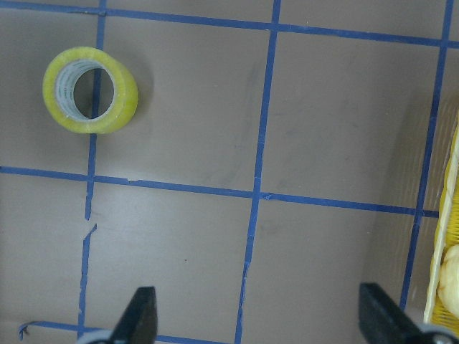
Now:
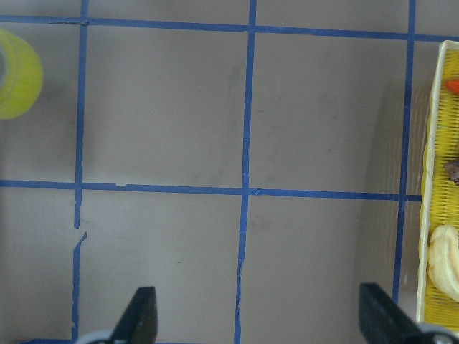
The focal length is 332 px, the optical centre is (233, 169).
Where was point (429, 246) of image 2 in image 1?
[441, 266]
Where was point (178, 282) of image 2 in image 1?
[184, 279]
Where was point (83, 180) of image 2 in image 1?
[95, 173]
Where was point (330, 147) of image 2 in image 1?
[347, 156]
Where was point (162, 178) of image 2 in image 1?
[173, 176]
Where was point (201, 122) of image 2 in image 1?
[216, 122]
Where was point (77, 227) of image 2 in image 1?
[87, 218]
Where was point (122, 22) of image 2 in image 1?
[140, 14]
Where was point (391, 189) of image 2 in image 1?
[407, 203]
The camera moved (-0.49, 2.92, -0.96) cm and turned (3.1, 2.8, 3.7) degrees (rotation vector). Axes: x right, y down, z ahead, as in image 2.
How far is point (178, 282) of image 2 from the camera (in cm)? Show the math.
Same point in image 1: (184, 279)
Lens distortion: small
Corrected for the turn = (184, 279) rotated by (-3.1, -2.8, -3.7) degrees = (174, 304)
Parallax in y = 304 - 282 = 22 px
Pixels from centre = 304 - 169 = 135 px
Depth = (focal length * move down - pixels from centre * move ahead) / parallax = (332 * 2.92 - 135 * (-0.96)) / 22 = (969.44 - (-129.6)) / 22 = 1099.04 / 22 = 50.0 cm
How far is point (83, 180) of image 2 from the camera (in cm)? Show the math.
Same point in image 1: (95, 173)
Lens distortion: small
Corrected for the turn = (95, 173) rotated by (-3.1, -2.8, -3.7) degrees = (76, 201)
Parallax in y = 201 - 180 = 21 px
Pixels from centre = 201 - 169 = 32 px
Depth = (focal length * move down - pixels from centre * move ahead) / parallax = (332 * 2.92 - 32 * (-0.96)) / 21 = (969.44 - (-30.72)) / 21 = 1000.16 / 21 = 47.6 cm
